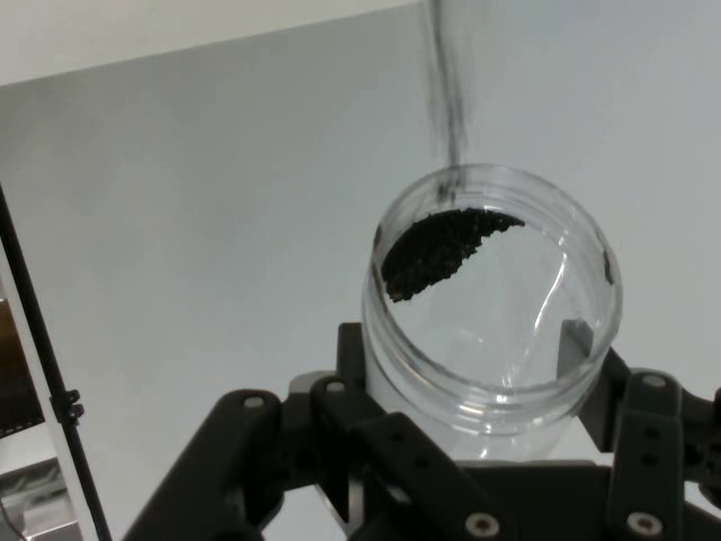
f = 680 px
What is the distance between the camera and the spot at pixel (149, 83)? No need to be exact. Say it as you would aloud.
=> one hundred seven centimetres
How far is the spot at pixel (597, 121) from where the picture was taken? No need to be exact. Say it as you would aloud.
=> one hundred one centimetres
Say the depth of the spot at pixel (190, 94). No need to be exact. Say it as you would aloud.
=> one hundred eight centimetres
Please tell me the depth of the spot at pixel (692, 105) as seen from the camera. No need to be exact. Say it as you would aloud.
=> ninety-nine centimetres
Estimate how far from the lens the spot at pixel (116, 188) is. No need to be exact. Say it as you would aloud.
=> one hundred seven centimetres
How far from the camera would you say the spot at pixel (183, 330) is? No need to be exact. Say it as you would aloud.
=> one hundred nine centimetres
